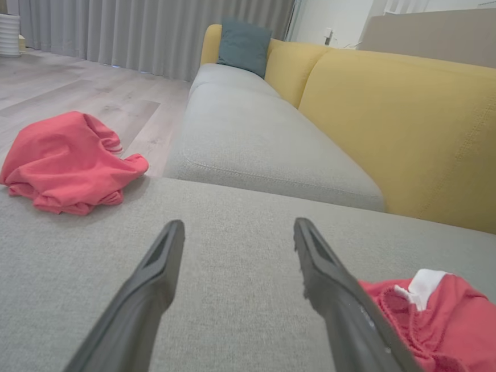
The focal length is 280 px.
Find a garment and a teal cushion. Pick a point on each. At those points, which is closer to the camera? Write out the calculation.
Garment: pixel (64, 170), depth ≈ 33.0 cm
Teal cushion: pixel (246, 38), depth ≈ 248.1 cm
Depths: 33.0 < 248.1
Answer: garment
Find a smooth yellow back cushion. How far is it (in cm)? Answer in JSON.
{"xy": [454, 129], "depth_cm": 60.6}
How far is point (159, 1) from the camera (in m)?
3.050
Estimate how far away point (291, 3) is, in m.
3.182
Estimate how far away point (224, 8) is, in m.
3.150
